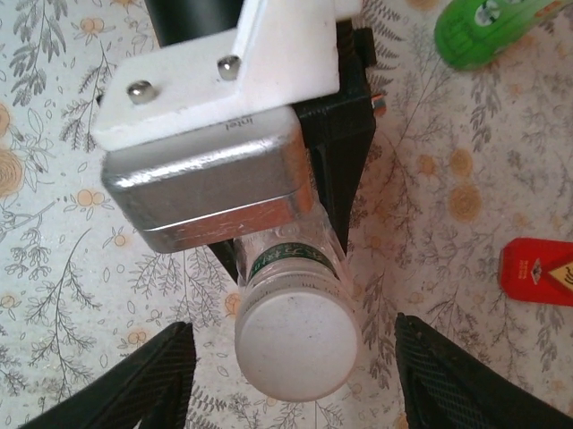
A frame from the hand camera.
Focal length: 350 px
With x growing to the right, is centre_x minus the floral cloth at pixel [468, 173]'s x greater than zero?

no

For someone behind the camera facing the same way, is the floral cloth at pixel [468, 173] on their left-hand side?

no

